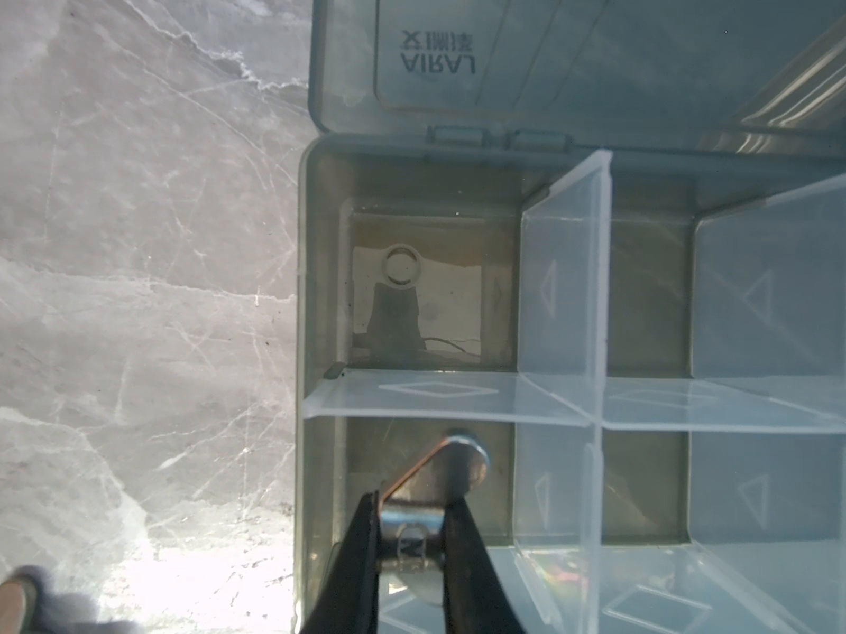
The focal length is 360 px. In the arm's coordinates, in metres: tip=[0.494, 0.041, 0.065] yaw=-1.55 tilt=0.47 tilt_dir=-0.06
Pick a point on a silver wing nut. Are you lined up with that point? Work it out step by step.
Silver wing nut: pixel (456, 460)
Spot straight below the gripper: (408, 511)
Offset right in the image ~ 0.011 m
Offset up in the image ~ 0.017 m
Image right, in the arm's axes = (cos(yaw), sin(yaw)) = (cos(-1.55), sin(-1.55)) = (0.021, -1.000)
Image up, in the arm's axes = (-sin(yaw), cos(yaw)) = (1.000, 0.021)
Move = offset right * image right + offset up * image up = 0.011 * (0.021, -1.000) + 0.017 * (1.000, 0.021) = (0.017, -0.011) m
Target = tip + move = (0.494, 0.041) + (0.017, -0.011) = (0.511, 0.030) m
Distance to move = sqrt(0.017**2 + (-0.011)**2) = 0.02025 m
Lined up (within 0.02 m)? 0.02025 >= 0.02, so no
